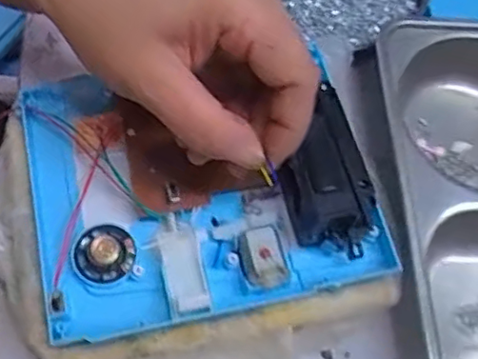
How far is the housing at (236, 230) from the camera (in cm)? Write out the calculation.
Opposite edges: (35, 238), (366, 168)
Real span ≈ 16.4 cm
Span in pixels = sqrt((366 - 35)^2 + (238 - 168)^2) = 338 px
Focal length ≈ 600 px
Depth = focal length * real span / span in pixels = 600 * 16.4 / 338 = 29.1 cm
